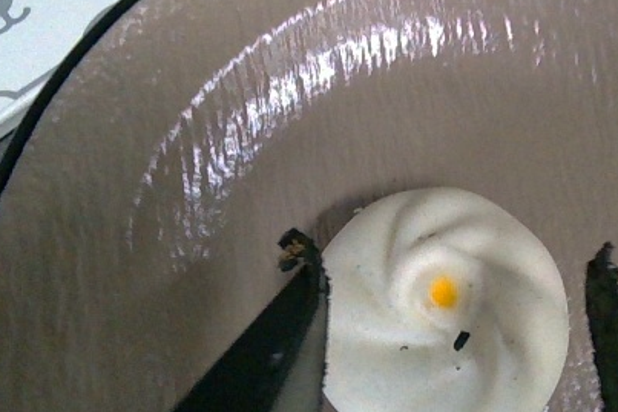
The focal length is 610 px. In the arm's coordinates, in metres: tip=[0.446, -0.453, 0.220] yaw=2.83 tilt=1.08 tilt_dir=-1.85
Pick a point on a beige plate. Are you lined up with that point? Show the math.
Beige plate: pixel (551, 51)
Going straight down, the gripper lands at: (443, 326)
Offset right in the image ≈ 0.032 m
Offset up in the image ≈ 0.077 m
Image right, in the arm's axes = (cos(yaw), sin(yaw)) = (cos(2.83), sin(2.83)) = (-0.952, 0.307)
Image up, in the arm's axes = (-sin(yaw), cos(yaw)) = (-0.307, -0.952)
Move = offset right × image right + offset up × image up = 0.032 × (-0.952, 0.307) + 0.077 × (-0.307, -0.952) = (-0.054, -0.063) m
Goal = tip + move = (0.446, -0.453) + (-0.054, -0.063) = (0.392, -0.516) m
Distance to move = √((-0.054)² + (-0.063)²) = 0.083 m
Lined up (within 0.02 m)? 0.083 ≥ 0.02, so no
